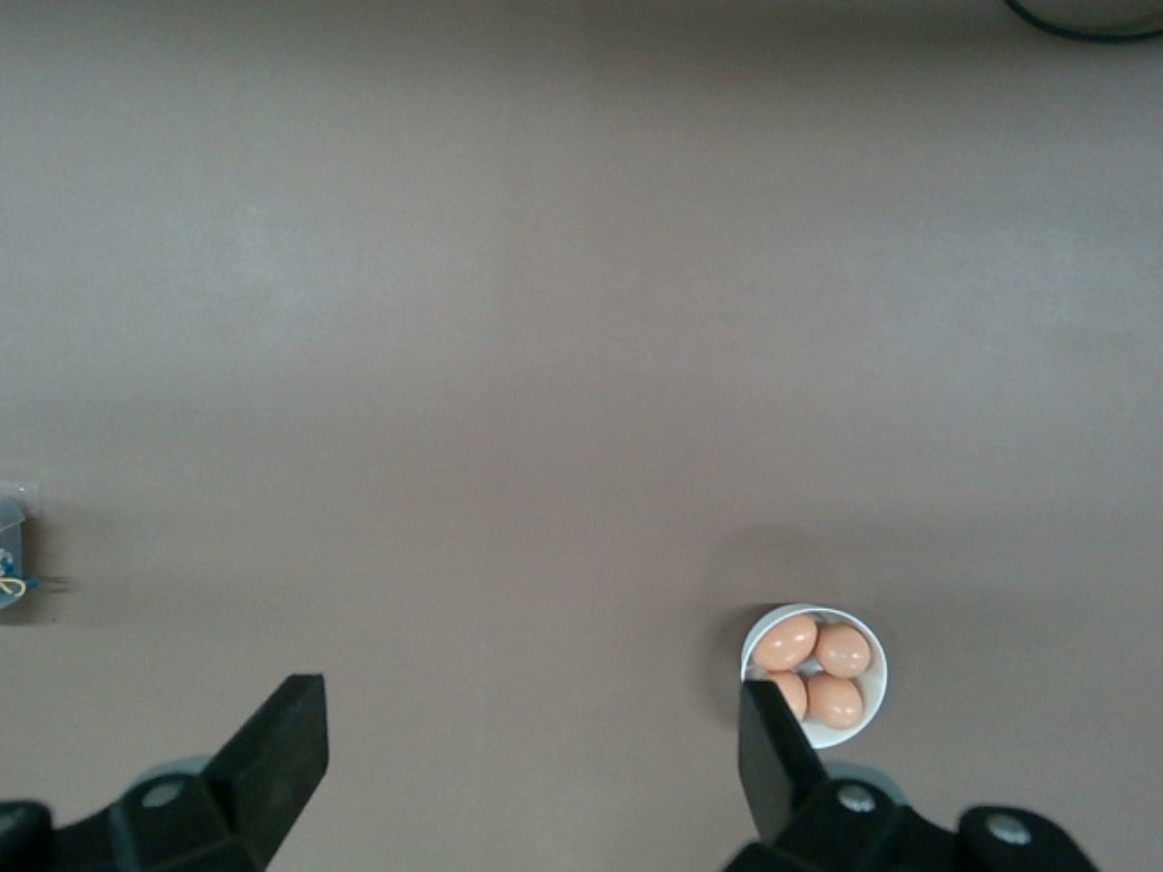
**Question:** How far should the jaws open to grab the orange-brown egg at pixel [833, 698]? Report lengths in centimeters. Roughly is fine.
**Answer:** ~4 cm

**Question:** What's the distance from my viewpoint to the orange-brown egg at pixel [833, 698]? Report lengths in centimeters. Roughly is fine.
**Answer:** ~56 cm

